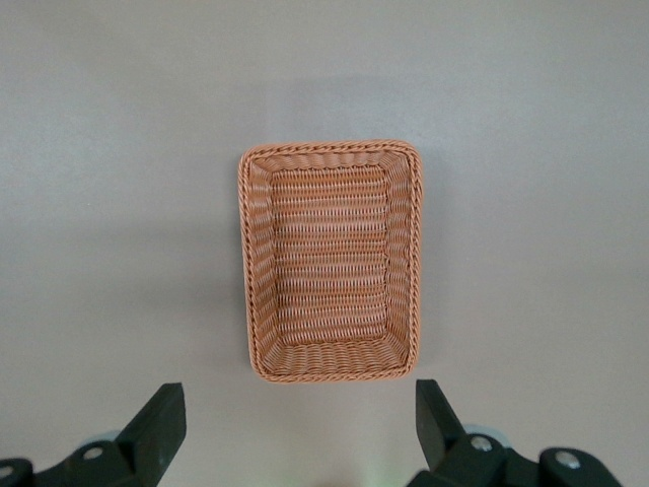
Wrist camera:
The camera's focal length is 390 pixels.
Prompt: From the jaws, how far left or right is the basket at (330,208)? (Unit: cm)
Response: Right by 2.0 cm

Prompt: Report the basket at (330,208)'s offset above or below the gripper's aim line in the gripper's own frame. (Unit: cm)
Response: Up by 6.5 cm

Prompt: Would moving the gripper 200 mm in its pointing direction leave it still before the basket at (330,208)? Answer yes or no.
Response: Yes

